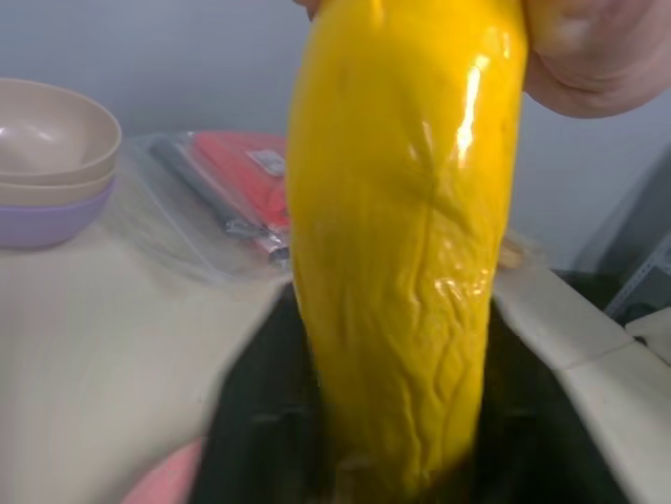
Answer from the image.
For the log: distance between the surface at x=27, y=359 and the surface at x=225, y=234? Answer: 20.8 cm
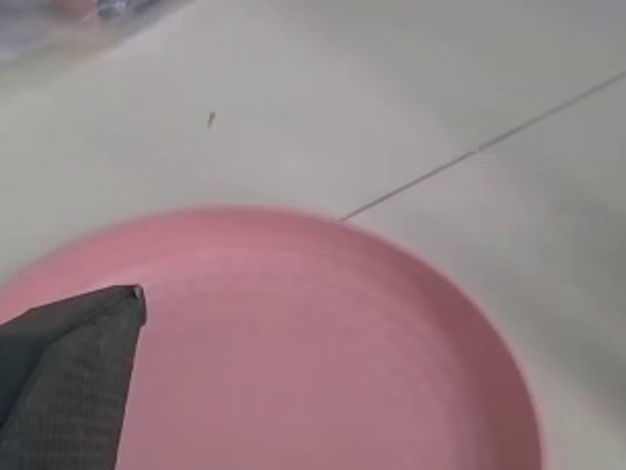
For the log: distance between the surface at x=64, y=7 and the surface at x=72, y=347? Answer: 43.0 cm
